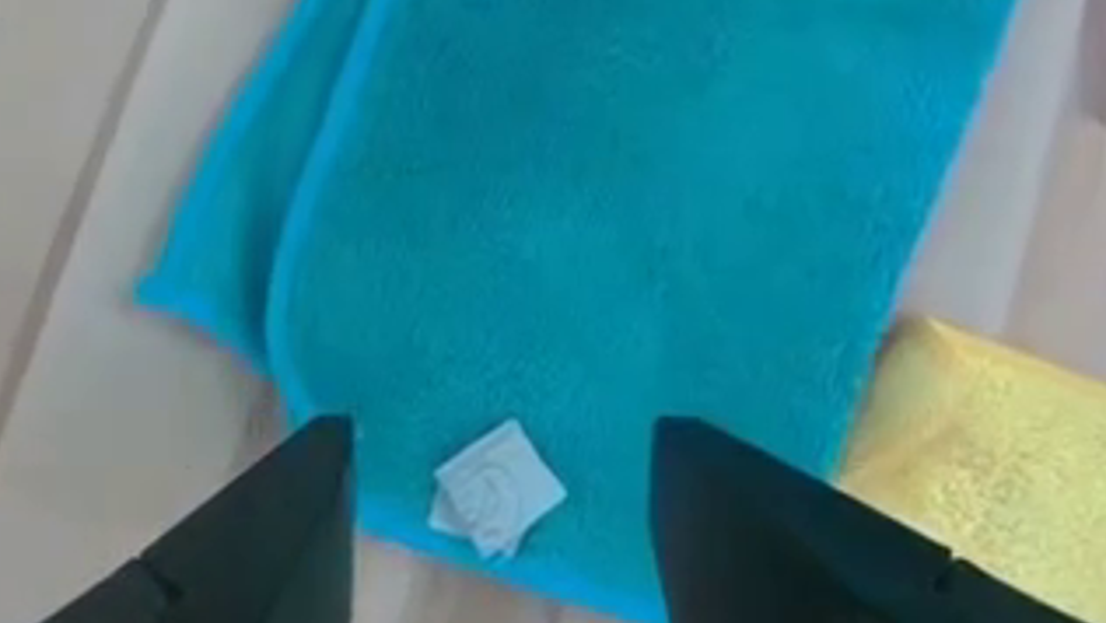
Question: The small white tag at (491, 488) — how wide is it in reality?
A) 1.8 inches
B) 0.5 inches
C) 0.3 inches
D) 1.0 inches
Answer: D) 1.0 inches

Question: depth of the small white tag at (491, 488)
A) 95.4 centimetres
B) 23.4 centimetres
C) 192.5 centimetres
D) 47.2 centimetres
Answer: B) 23.4 centimetres

